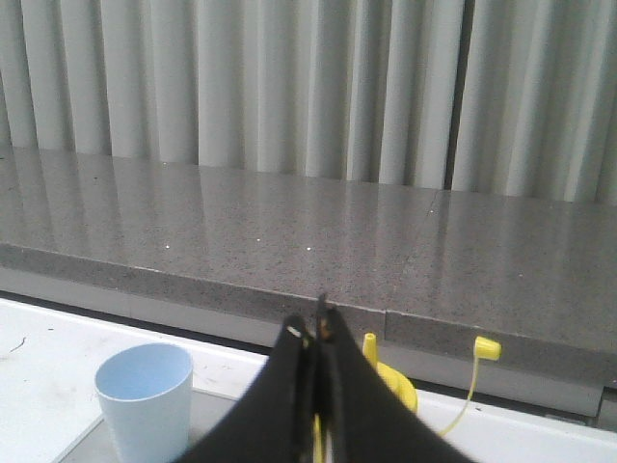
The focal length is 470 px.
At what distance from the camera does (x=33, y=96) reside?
1382mm

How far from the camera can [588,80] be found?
36.68 inches

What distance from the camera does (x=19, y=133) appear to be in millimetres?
1449

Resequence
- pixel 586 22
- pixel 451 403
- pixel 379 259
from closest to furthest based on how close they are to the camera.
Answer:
pixel 451 403 < pixel 379 259 < pixel 586 22

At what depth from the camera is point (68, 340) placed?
0.637 metres

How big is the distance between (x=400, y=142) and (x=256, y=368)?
67.6cm

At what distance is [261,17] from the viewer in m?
1.059

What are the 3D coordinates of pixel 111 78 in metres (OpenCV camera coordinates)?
(-0.517, -0.377, 1.272)

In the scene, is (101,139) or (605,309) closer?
(605,309)

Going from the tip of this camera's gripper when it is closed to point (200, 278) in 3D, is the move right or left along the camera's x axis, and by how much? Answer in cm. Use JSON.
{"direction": "left", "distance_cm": 13.8}

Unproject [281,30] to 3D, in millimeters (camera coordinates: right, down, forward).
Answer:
(-56, -432, 1085)

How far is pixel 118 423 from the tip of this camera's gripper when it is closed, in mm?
302

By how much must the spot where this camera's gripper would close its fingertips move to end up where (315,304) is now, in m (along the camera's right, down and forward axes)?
(0.009, 0.067, 0.444)

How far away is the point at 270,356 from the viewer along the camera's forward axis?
9.2cm

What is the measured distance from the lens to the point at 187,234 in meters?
0.760

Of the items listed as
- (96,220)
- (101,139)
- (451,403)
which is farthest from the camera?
(101,139)

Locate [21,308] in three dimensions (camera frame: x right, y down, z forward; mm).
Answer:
(-426, 132, 719)

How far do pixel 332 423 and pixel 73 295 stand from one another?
2.345ft

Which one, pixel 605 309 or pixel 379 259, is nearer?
pixel 605 309

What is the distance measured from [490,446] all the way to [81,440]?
1.264 ft

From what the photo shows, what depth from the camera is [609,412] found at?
50.2 cm

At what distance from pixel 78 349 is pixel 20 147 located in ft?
3.568

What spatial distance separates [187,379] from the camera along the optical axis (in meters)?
0.374

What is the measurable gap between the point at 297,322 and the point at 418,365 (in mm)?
488

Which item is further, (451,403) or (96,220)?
(96,220)

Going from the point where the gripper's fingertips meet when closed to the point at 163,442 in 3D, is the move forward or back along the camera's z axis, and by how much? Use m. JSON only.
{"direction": "forward", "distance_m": 0.255}

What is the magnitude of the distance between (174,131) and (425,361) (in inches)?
37.76
